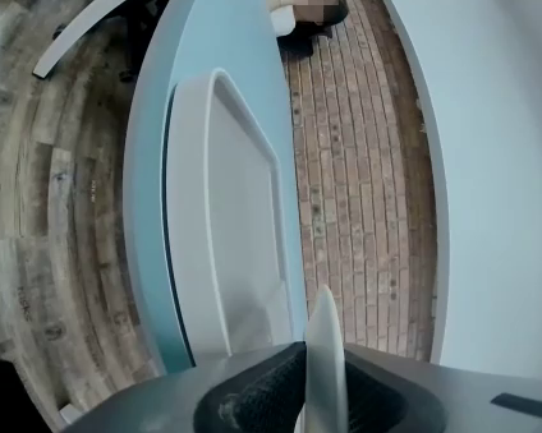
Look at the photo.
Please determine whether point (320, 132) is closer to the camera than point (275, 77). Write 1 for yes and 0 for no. 0
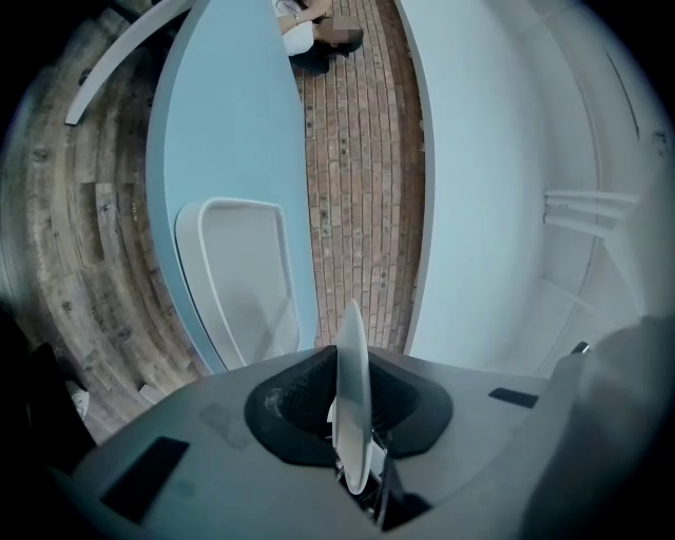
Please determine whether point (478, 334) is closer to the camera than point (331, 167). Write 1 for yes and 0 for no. 0
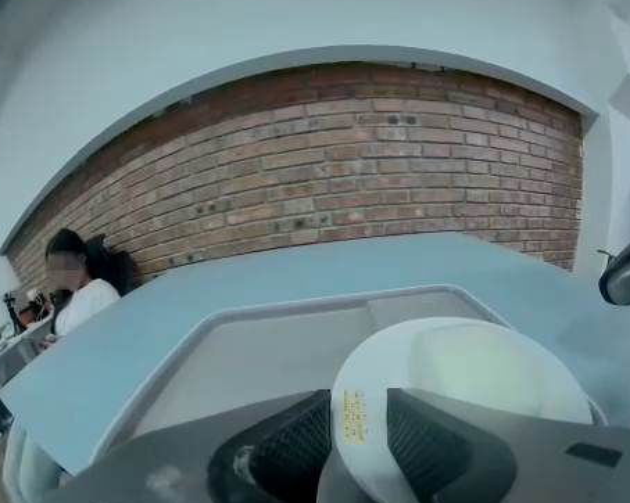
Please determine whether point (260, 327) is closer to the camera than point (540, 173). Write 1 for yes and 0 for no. 1
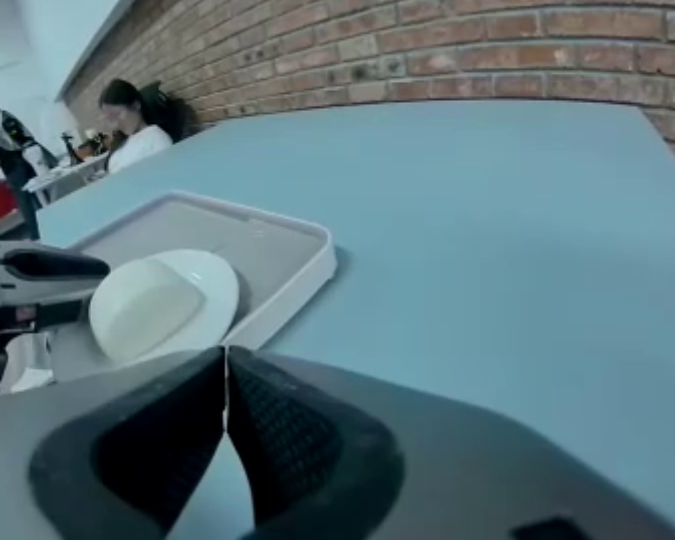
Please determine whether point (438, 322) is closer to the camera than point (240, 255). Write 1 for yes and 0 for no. 1
